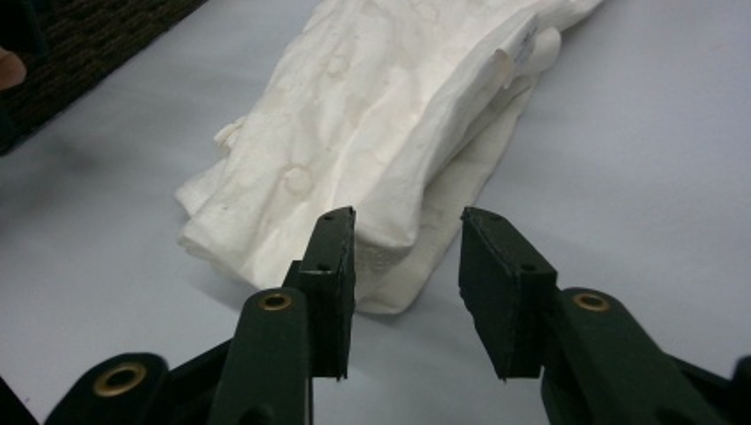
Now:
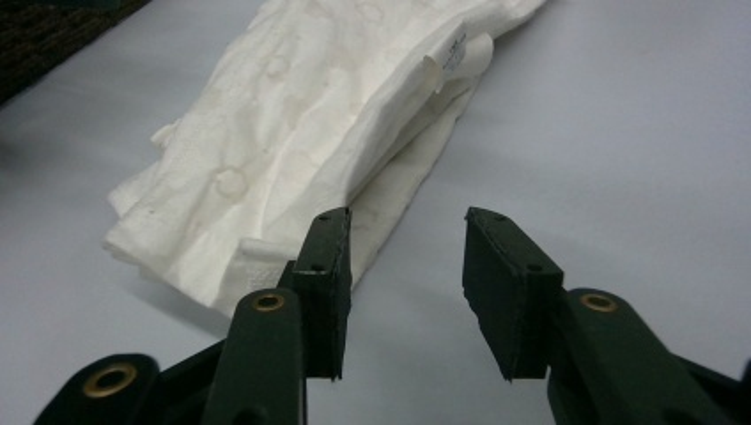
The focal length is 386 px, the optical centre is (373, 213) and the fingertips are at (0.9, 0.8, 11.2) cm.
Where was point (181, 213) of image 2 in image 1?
[253, 209]
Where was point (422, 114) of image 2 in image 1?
[485, 111]
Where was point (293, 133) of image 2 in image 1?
[355, 132]
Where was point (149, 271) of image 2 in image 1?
[224, 267]
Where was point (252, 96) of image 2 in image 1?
[314, 95]
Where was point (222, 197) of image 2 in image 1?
[290, 194]
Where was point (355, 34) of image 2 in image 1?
[411, 33]
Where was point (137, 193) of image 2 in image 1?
[205, 191]
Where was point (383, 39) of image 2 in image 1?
[439, 38]
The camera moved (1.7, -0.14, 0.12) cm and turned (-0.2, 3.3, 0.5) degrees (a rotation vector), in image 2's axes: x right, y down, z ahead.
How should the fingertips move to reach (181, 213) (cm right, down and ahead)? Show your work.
Match in image 1: (253, 209)
Lens distortion: small
Corrected for the turn = (253, 209) rotated by (0.2, -3.3, -0.5) degrees = (228, 209)
Disparity in x = 228 − 181 = 47 px
Pixels from centre = 228 − 373 = -145 px
Depth = (focal length × move right − pixels from centre × move ahead) ÷ disparity = (386 × 1.7 − (-145) × 0.12) ÷ 47 = (656.2 − (-17.4)) ÷ 47 = 673.6 ÷ 47 = 14.3 cm
Right of the camera = (x − centre x) × depth ÷ focal length = (181 − 373) × 14.3 ÷ 386 = -7.1 cm
Down from the camera = (y − centre y) × depth ÷ focal length = (213 − 213) × 14.3 ÷ 386 = 0.0 cm
From the fingertips = (right, down, depth) − fingertips = (-7.1, 0.0, 14.3) − (0.9, 0.8, 11.2) = (-8.0, -0.8, 3.1) cm
Is that point where the fingertips would close? no
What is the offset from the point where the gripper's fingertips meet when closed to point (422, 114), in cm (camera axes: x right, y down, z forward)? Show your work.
Match in image 1: (485, 111)
Lens distortion: small
Corrected for the turn = (485, 111) rotated by (0.2, -3.3, -0.5) degrees = (460, 110)
Disparity in x = 460 − 422 = 38 px
Pixels from centre = 460 − 373 = 87 px
Depth = (focal length × move right − pixels from centre × move ahead) ÷ disparity = (386 × 1.7 − 87 × 0.12) ÷ 38 = (656.2 − 10.44) ÷ 38 = 645.76 ÷ 38 = 17.0 cm
Right of the camera = (x − centre x) × depth ÷ focal length = (422 − 373) × 17.0 ÷ 386 = 2.2 cm
Down from the camera = (y − centre y) × depth ÷ focal length = (114 − 213) × 17.0 ÷ 386 = -4.4 cm
From the fingertips = (right, down, depth) − fingertips = (2.2, -4.4, 17.0) − (0.9, 0.8, 11.2) = (1.3, -5.2, 5.8) cm
Is that point where the fingertips would close? no
